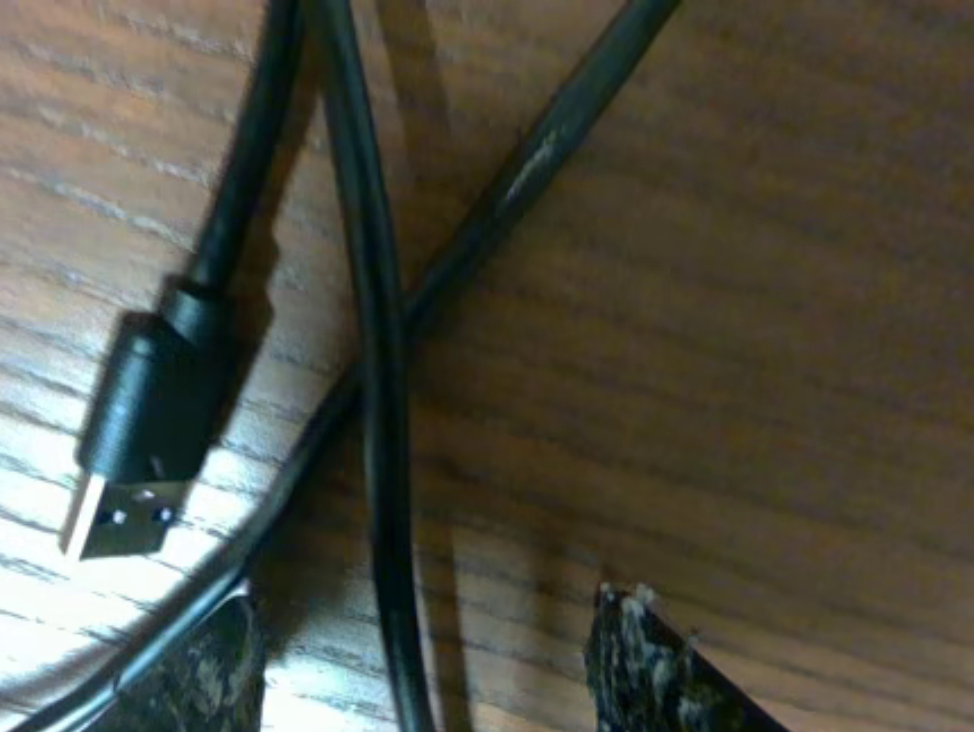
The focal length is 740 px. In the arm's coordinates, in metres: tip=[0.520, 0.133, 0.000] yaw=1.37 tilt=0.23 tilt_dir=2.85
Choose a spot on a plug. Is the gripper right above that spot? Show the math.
Plug: at (152, 422)
Going straight down, the gripper lands at: (408, 659)
Error right in the picture ≈ -0.028 m
Error up in the picture ≈ 0.034 m
Picture right, in the arm's axes = (cos(yaw), sin(yaw)) = (cos(1.37), sin(1.37)) = (0.199, 0.980)
Picture up, in the arm's axes = (-sin(yaw), cos(yaw)) = (-0.980, 0.199)
Move = error right × picture right + error up × picture up = -0.028 × (0.199, 0.980) + 0.034 × (-0.980, 0.199) = (-0.039, -0.021) m
Goal = tip + move = (0.520, 0.133) + (-0.039, -0.021) = (0.481, 0.112) m
Distance to move = √((-0.039)² + (-0.021)²) = 0.044 m
Lined up (within 0.02 m)? 0.044 ≥ 0.02, so no
